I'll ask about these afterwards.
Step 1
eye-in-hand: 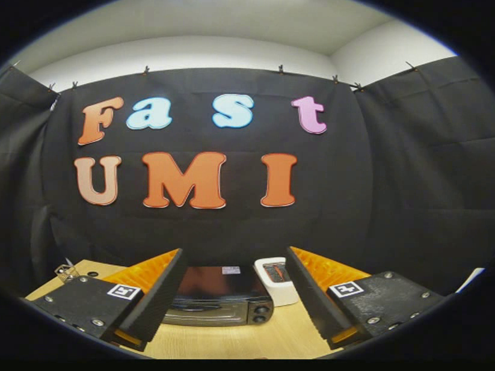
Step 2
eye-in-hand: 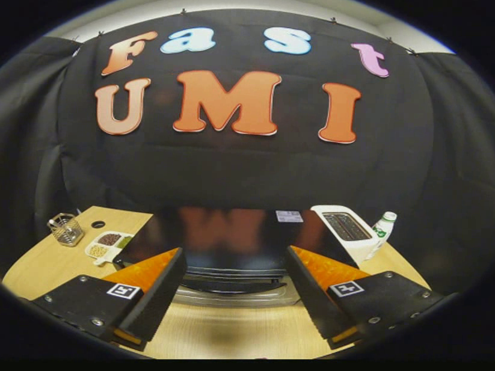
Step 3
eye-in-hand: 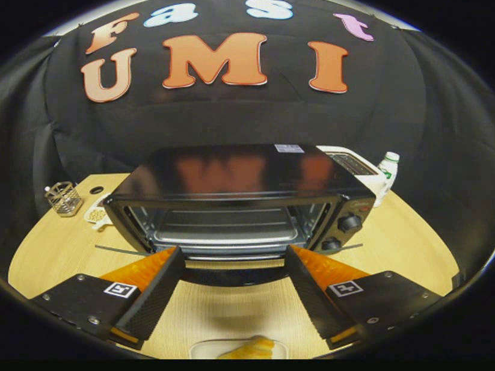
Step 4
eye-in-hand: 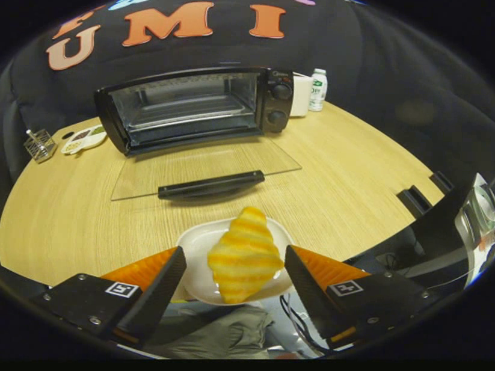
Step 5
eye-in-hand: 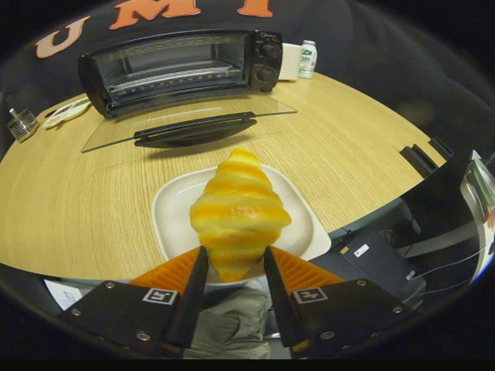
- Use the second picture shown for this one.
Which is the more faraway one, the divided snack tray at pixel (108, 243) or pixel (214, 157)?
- Pixel (214, 157) lies farther out.
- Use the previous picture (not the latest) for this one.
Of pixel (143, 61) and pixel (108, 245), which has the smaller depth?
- Should be pixel (108, 245).
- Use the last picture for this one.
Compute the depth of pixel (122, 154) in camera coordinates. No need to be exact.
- Roughly 10 inches.
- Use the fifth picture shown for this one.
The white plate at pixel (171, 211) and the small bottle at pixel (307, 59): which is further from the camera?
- The farther one is the small bottle.
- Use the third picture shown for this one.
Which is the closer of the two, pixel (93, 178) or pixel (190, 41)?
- Pixel (190, 41), I think.
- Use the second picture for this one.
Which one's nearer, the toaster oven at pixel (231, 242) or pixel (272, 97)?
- The closer one is the toaster oven at pixel (231, 242).
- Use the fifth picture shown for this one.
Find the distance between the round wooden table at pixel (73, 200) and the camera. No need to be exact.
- Estimated at 8 inches.
